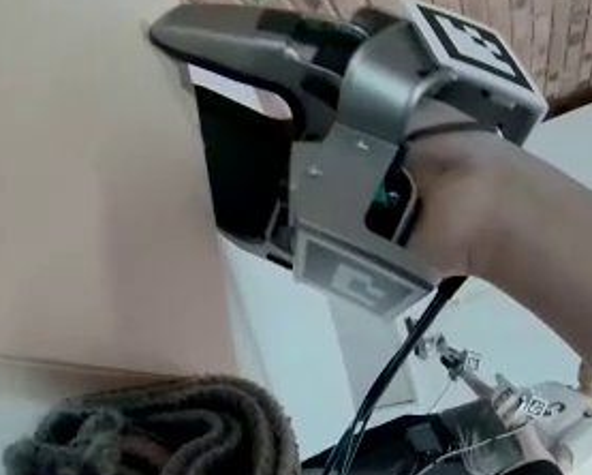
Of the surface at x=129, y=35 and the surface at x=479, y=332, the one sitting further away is the surface at x=479, y=332.
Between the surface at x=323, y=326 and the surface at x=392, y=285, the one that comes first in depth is the surface at x=392, y=285.
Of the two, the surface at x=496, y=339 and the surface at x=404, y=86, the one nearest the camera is the surface at x=404, y=86.
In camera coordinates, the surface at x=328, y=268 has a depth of 0.135 m.
